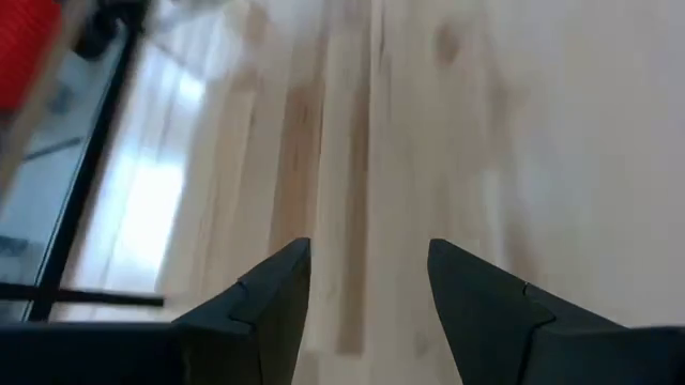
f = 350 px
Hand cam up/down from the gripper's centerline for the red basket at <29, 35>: up
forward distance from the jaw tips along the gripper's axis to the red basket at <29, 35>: 16.9 centimetres
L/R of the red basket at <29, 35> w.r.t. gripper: left
